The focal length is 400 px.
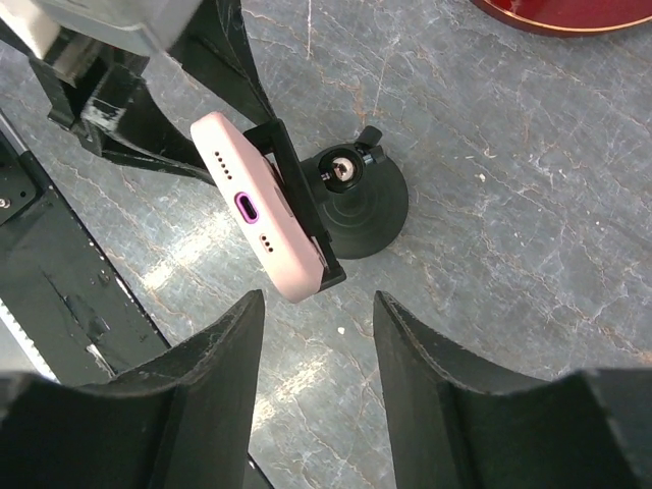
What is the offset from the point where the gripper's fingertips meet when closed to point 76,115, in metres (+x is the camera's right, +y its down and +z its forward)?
(-0.110, -0.079, 0.029)

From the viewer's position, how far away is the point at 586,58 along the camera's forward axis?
1.253 feet

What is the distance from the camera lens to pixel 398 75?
1.294ft

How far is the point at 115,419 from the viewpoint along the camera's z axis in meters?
0.047

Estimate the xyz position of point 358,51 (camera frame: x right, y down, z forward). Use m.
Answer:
(0.034, -0.195, 0.398)

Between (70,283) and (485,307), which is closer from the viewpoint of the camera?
(485,307)

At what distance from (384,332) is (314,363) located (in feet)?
0.942

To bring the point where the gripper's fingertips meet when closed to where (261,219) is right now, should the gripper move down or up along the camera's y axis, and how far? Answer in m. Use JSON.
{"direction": "up", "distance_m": 0.030}

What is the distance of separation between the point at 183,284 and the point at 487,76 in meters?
0.367

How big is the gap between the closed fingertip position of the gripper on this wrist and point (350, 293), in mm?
248

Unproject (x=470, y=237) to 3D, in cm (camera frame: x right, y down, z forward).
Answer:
(14.2, -0.7, 38.6)

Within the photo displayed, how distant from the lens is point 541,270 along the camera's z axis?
1.250 feet

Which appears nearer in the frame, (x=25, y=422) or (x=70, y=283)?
(x=25, y=422)

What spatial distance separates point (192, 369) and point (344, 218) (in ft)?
1.021

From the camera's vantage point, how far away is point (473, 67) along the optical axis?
0.389 m

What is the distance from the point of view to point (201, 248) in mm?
405

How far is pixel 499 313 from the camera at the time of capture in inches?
15.08

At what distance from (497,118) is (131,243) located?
38.9 cm

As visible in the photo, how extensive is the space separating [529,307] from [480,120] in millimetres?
187

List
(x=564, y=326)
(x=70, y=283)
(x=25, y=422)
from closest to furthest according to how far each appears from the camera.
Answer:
(x=25, y=422) → (x=564, y=326) → (x=70, y=283)

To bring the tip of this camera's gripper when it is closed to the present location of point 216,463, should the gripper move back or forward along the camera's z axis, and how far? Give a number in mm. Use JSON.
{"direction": "back", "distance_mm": 66}

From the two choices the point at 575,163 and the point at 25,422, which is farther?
the point at 575,163

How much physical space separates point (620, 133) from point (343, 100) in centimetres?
26.9

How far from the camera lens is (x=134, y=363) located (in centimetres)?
40.6

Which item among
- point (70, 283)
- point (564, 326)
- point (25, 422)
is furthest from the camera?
point (70, 283)

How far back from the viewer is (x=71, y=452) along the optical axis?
41 mm

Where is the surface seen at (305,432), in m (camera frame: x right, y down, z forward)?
(-0.019, 0.186, 0.394)
